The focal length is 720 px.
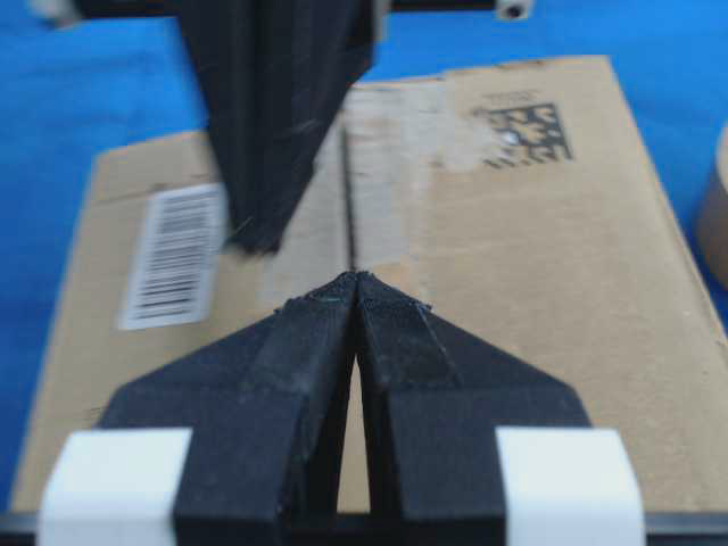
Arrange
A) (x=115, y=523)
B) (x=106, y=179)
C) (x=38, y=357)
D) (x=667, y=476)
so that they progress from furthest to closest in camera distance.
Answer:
(x=38, y=357) > (x=106, y=179) > (x=667, y=476) > (x=115, y=523)

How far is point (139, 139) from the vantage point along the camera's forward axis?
449mm

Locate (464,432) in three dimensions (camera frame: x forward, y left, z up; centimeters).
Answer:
(6.8, -1.1, -1.6)

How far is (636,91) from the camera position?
39.8 cm

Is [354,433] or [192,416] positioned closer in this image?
[192,416]

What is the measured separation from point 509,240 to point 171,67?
0.34 m

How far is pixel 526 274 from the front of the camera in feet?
0.71

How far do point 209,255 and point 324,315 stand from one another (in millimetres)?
139

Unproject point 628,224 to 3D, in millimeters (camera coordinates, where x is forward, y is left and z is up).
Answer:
(222, -85, 13)

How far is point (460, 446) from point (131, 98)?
455 mm

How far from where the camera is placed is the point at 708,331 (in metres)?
0.20

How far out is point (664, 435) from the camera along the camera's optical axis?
0.593 feet

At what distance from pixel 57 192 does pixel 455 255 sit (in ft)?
0.98

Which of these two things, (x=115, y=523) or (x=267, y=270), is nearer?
(x=115, y=523)

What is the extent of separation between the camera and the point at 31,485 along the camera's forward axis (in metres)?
0.21

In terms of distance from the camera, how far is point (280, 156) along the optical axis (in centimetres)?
14.9

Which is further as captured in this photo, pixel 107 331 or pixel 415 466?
pixel 107 331

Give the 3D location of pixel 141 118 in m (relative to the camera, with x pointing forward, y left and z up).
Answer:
(0.461, 0.134, 0.095)

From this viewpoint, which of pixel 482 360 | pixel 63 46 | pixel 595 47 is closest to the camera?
pixel 482 360

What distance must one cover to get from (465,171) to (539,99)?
1.76 inches

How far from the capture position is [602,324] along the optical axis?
0.663ft

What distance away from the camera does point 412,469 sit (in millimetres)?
64

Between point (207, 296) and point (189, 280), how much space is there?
1.1 cm
